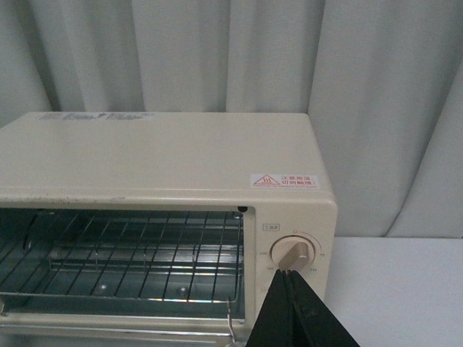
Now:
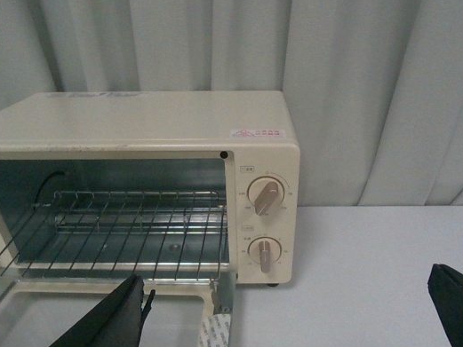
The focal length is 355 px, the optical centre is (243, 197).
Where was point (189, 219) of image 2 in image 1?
[197, 258]
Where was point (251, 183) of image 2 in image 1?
[276, 242]
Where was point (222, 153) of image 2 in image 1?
[241, 208]
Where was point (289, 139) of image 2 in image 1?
[323, 191]
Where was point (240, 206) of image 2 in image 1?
[261, 266]
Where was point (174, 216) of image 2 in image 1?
[178, 255]
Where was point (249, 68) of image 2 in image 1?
[270, 87]
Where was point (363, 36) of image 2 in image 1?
[407, 52]
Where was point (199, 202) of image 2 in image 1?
[209, 234]
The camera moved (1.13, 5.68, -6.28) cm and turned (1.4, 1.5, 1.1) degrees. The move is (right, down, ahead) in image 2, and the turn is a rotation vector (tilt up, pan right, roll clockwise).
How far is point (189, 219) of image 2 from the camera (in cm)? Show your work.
Match in image 1: (197, 258)
Lens distortion: small
With the camera's turn undone = (197, 258) rotated by (-1.4, -1.5, -1.1) degrees = (189, 268)
Shift in y = 268 - 219 = 49 px
Pixels from centre = 268 - 197 = 71 px
Depth = (focal length * move down - pixels from centre * move ahead) / shift = (355 * 5.68 - 71 * (-6.28)) / 49 = (2016.4 - (-445.88)) / 49 = 2462.28 / 49 = 50.3 cm
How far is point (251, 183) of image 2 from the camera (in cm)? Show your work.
Match in image 1: (276, 242)
Lens distortion: small
With the camera's turn undone = (276, 242) rotated by (-1.4, -1.5, -1.1) degrees = (268, 250)
Shift in y = 250 - 183 = 67 px
Pixels from centre = 250 - 197 = 53 px
Depth = (focal length * move down - pixels from centre * move ahead) / shift = (355 * 5.68 - 53 * (-6.28)) / 67 = (2016.4 - (-332.84)) / 67 = 2349.24 / 67 = 35.1 cm
